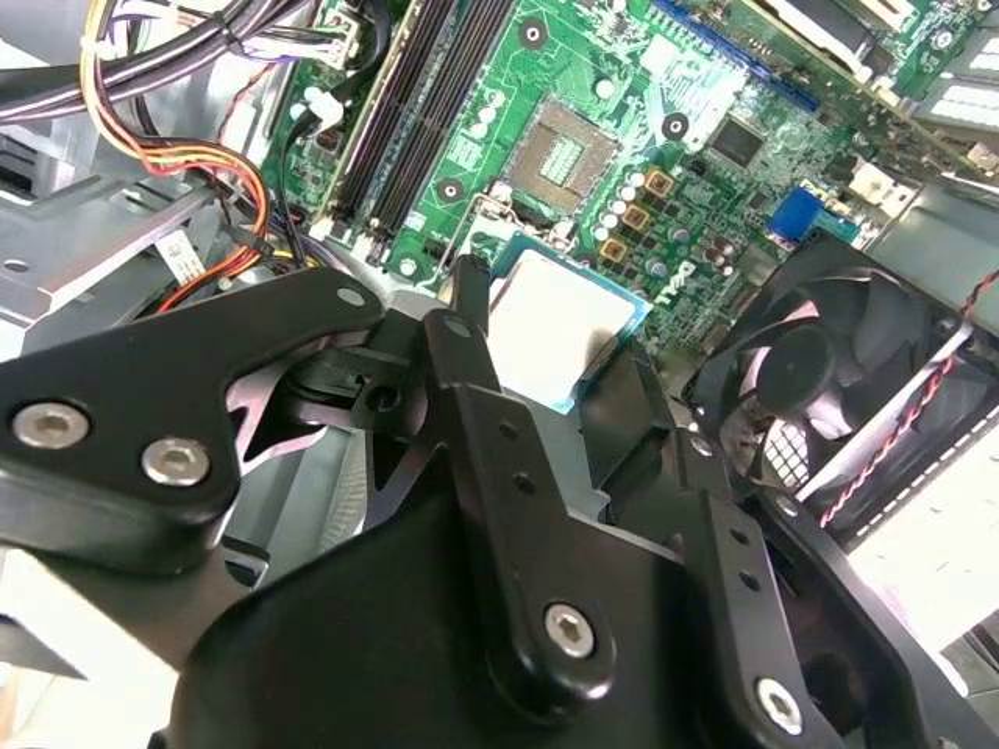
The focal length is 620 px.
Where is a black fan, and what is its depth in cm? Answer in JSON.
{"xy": [831, 342], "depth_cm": 21.7}
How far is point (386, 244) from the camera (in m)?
0.30
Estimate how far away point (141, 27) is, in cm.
23.0
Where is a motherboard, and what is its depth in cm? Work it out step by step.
Position in the image: (664, 141)
Edge pixels: (289, 190), (917, 190)
Span in the image = 917 - 289 = 628 px
Physical span ≈ 27.5 cm
Depth = focal length * physical span / span in the image = 620 * 27.5 / 628 = 27.1 cm
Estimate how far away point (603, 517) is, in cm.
12.7
